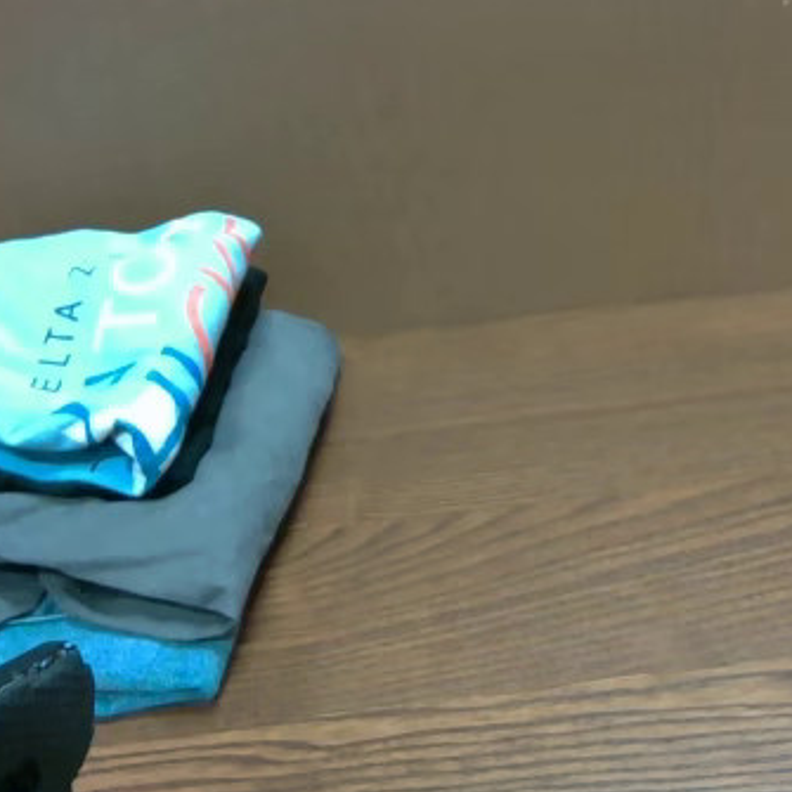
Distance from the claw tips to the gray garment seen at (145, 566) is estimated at 25.1 cm.
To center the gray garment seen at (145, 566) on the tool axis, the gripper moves 12.8 cm to the left and 11.9 cm down.
